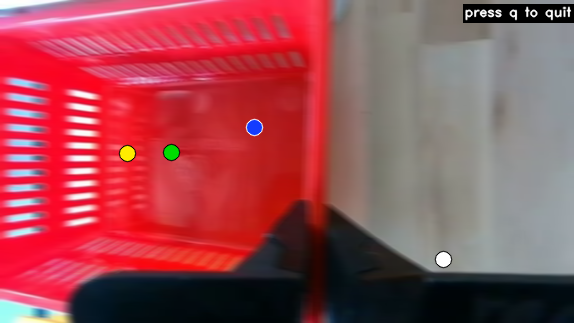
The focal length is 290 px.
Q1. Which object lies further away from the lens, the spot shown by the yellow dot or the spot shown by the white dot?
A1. The spot shown by the yellow dot.

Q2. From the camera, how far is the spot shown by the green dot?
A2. Roughly 21.0 centimeters.

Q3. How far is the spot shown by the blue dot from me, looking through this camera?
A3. Roughly 19.2 centimeters.

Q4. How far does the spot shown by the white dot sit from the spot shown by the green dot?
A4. Roughly 19.5 centimeters.

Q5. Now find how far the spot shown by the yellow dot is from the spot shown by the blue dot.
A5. Roughly 10.3 centimeters.

